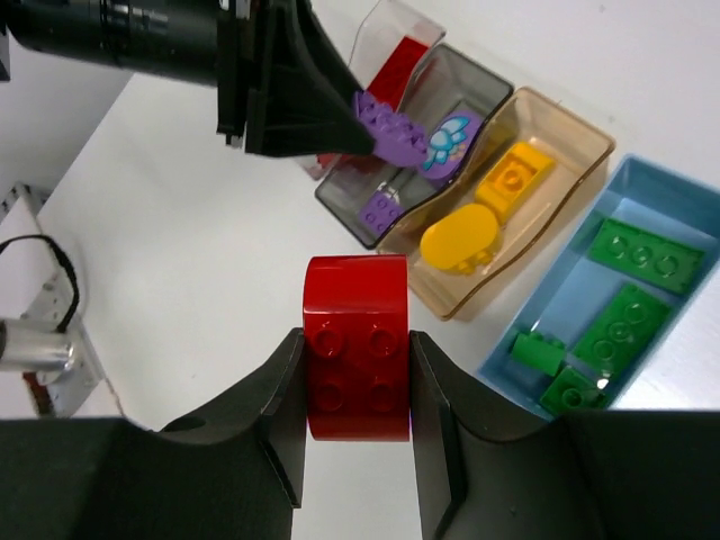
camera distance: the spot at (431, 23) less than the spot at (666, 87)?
no
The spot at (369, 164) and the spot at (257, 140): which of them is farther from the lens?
spot at (369, 164)
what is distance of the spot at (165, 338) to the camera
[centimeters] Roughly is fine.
51
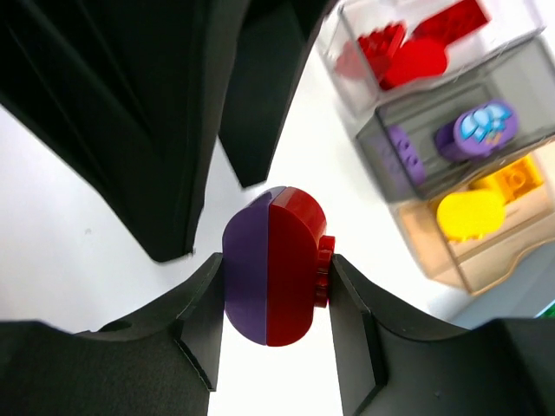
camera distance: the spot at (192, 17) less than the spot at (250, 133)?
yes
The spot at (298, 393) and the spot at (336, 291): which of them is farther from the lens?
spot at (298, 393)
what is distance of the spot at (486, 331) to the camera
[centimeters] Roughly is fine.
4
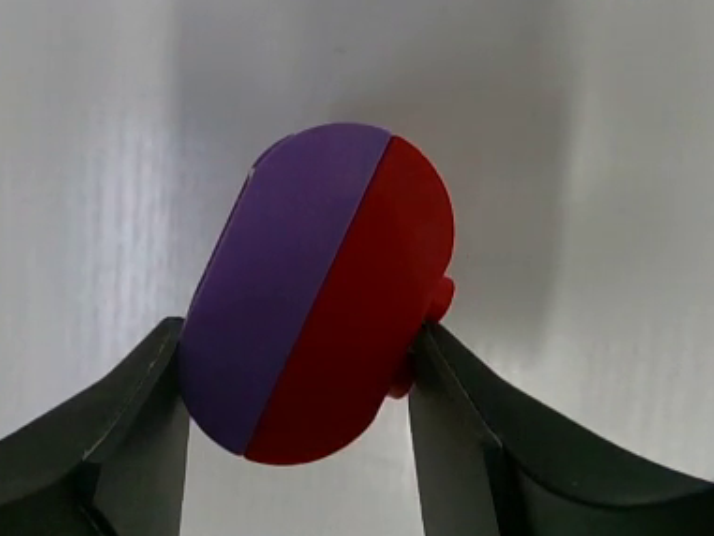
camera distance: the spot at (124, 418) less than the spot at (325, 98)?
yes
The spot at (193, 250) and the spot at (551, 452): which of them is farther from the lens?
spot at (193, 250)
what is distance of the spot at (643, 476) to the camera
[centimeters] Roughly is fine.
7
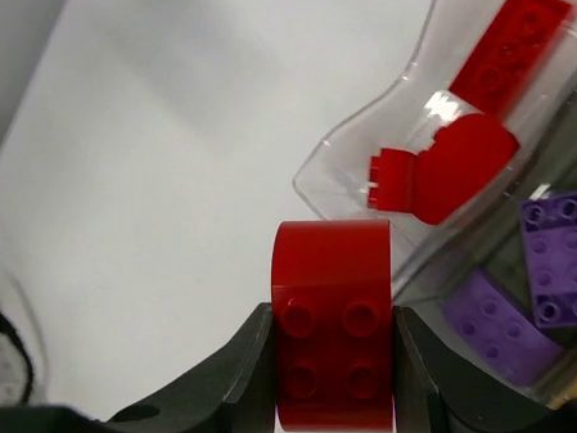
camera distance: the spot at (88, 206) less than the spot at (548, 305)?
no
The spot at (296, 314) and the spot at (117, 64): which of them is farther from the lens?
spot at (117, 64)
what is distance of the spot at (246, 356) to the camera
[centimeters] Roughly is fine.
10
